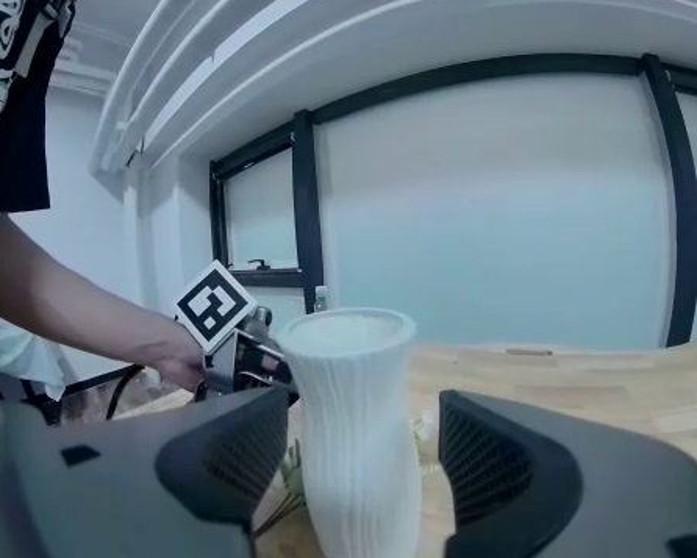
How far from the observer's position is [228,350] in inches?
7.78

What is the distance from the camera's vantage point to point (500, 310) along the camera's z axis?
2.819ft

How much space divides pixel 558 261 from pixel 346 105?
46.77 inches

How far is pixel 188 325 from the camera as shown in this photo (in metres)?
0.20

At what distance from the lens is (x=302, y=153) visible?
3.743 feet

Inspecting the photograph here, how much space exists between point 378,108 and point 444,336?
1124 millimetres

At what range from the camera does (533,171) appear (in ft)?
2.35

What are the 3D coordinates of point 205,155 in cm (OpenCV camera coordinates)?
(-103.9, -88.4, 145.2)

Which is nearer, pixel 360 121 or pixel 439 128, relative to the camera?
pixel 439 128

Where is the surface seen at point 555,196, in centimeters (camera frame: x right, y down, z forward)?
(78.9, -31.7, 69.0)

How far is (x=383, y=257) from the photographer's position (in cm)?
109.3

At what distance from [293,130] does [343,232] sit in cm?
64.6

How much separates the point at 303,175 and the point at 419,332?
96.7cm

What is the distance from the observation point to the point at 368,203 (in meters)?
1.09

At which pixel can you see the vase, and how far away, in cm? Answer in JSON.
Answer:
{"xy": [347, 399], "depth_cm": 11.2}

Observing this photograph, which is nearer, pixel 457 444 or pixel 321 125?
pixel 457 444

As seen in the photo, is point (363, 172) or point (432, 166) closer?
point (432, 166)

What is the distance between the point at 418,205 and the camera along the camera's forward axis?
38.45 inches
